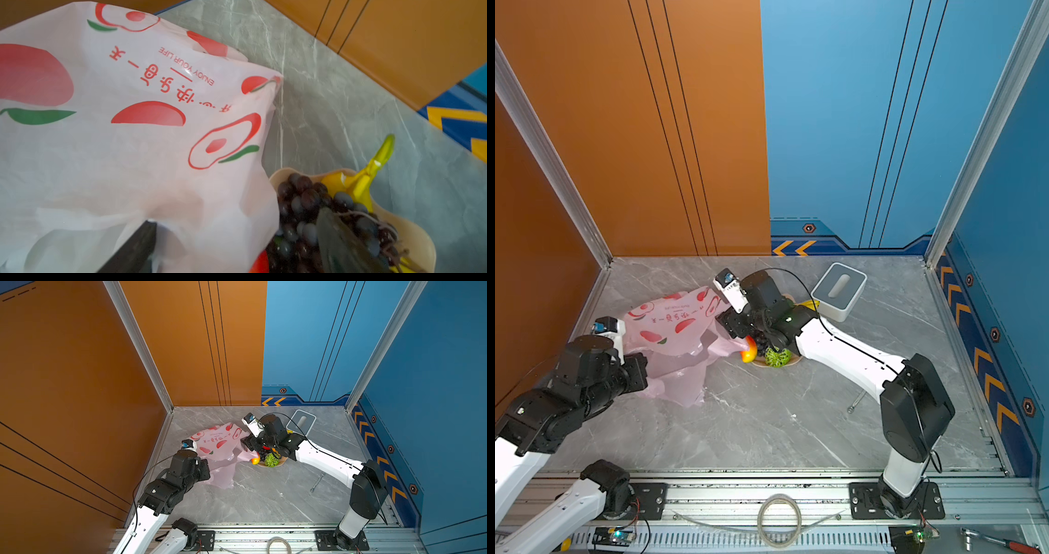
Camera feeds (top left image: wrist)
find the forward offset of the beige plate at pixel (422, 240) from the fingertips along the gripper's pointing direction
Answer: about 0.080 m
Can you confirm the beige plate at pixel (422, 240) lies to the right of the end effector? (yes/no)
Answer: yes
